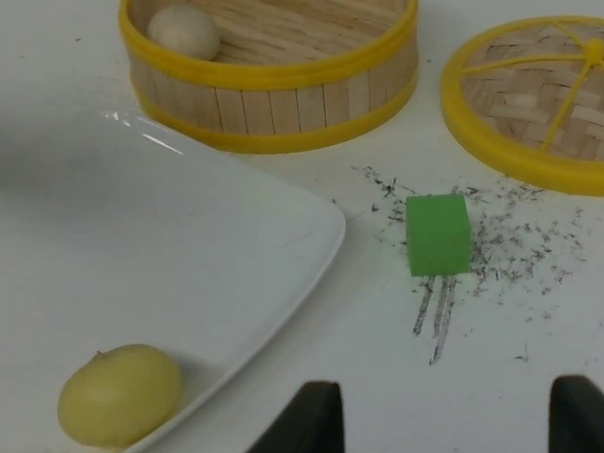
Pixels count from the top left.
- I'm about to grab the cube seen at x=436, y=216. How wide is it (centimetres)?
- Around 3.7 cm, I'd say.
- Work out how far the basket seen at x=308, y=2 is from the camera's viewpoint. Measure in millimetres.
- Depth: 650 mm.
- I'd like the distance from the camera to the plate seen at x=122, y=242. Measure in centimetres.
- 46.6 cm, roughly.
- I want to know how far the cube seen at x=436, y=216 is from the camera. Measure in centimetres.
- 44.4 cm from the camera.
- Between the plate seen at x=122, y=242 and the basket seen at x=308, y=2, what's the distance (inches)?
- The distance is about 11.3 in.
